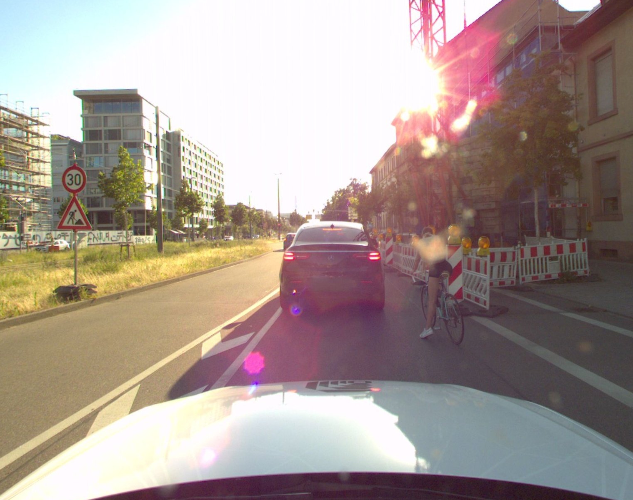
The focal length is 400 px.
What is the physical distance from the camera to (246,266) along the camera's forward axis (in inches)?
717

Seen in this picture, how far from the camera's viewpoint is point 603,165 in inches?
556

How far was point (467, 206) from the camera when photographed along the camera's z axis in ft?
48.6

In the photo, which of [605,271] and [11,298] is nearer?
[11,298]

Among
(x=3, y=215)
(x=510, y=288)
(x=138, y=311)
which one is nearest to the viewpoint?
(x=138, y=311)

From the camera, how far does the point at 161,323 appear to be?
7.02 metres

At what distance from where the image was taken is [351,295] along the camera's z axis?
7.77 meters

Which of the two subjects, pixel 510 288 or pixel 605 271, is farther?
pixel 605 271

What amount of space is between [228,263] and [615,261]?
1499 centimetres

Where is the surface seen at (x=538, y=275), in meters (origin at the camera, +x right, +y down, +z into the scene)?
(5.74, 0.64, 10.25)

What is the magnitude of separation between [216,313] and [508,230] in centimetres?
1484

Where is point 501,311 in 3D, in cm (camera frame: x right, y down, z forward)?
(331, 107, 716)

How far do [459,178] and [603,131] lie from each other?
525 cm

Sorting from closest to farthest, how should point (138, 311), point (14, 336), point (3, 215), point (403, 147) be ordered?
1. point (14, 336)
2. point (138, 311)
3. point (3, 215)
4. point (403, 147)

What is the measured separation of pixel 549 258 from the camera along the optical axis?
1171 cm

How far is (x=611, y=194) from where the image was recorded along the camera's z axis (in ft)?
45.2

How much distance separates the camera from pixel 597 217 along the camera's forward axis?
46.8ft

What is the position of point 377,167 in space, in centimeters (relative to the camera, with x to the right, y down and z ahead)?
(1032, -1361, 6617)

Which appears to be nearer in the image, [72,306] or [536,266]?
[72,306]

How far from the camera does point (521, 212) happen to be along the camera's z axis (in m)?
16.6

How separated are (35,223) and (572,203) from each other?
290 feet

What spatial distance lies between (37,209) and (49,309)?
70561 mm

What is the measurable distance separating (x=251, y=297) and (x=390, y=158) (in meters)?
48.9
